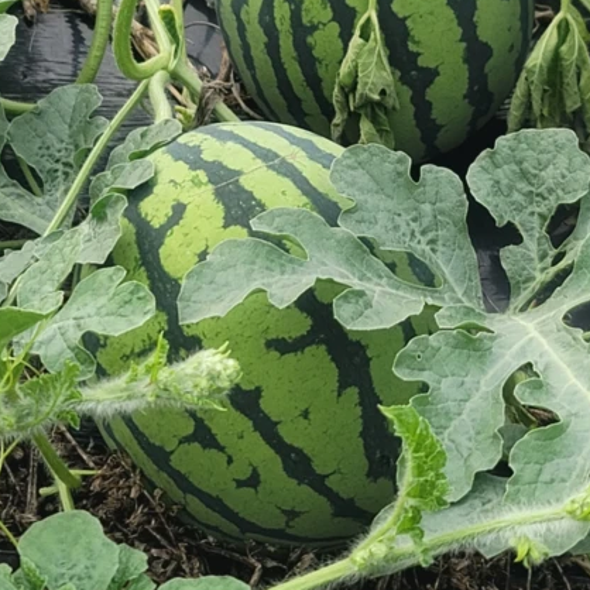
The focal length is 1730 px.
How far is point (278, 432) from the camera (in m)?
0.889
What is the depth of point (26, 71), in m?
1.221
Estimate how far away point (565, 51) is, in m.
1.072
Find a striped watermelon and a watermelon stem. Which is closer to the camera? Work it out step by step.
Striped watermelon: pixel (284, 354), depth ≈ 88.5 cm
Watermelon stem: pixel (95, 157), depth ≈ 98.4 cm
Depths: 88.5 < 98.4
Closer: striped watermelon
